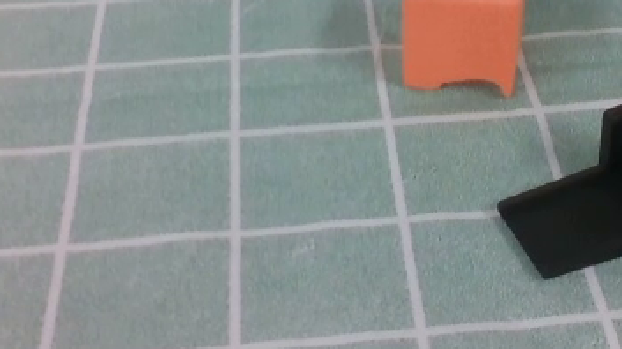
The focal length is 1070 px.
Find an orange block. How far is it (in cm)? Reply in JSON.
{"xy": [467, 13], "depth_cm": 32.8}
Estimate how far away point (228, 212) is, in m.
0.312
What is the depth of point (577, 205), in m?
0.306
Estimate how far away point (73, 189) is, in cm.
32.2
